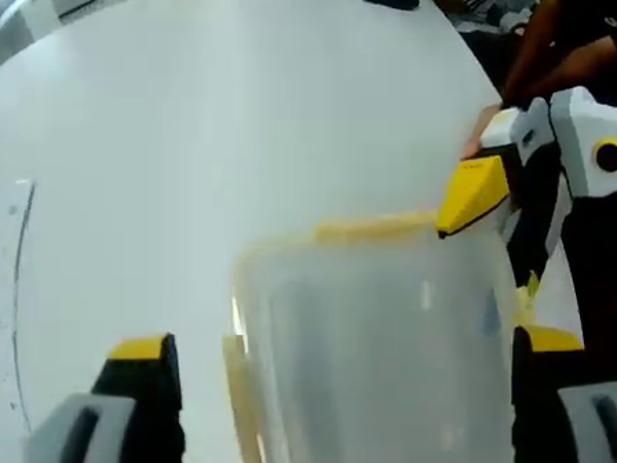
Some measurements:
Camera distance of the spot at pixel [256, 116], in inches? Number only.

9.6

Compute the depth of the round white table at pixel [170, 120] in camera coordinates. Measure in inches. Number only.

9.6

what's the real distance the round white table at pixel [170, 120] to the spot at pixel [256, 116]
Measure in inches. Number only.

3.5

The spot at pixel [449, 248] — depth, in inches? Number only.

7.8

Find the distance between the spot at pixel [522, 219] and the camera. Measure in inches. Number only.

6.2

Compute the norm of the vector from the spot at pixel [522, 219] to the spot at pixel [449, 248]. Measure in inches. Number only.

2.4

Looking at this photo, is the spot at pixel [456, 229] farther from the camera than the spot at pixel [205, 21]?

no

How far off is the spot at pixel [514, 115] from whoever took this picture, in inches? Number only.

4.8

